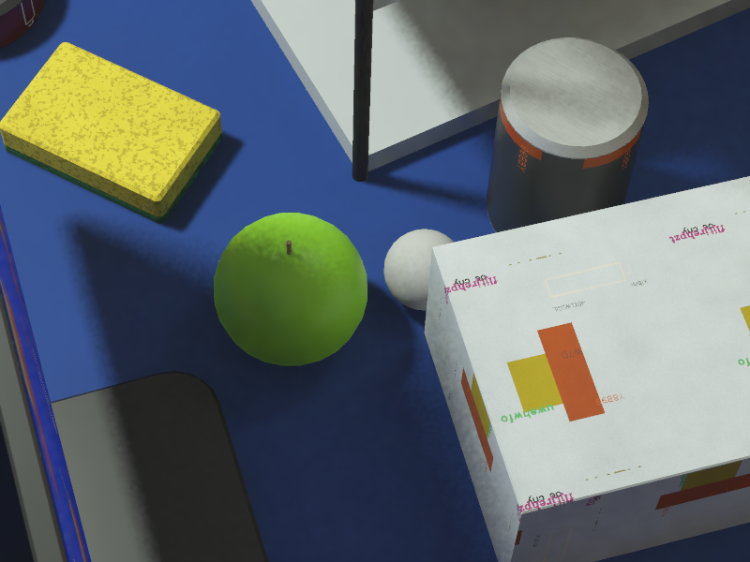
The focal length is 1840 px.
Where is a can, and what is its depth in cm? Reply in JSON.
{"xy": [564, 133], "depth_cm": 90.4}
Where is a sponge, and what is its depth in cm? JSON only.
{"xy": [112, 132], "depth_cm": 100.0}
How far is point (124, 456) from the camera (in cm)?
92.1
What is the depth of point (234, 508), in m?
0.909
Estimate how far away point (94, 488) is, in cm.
91.2
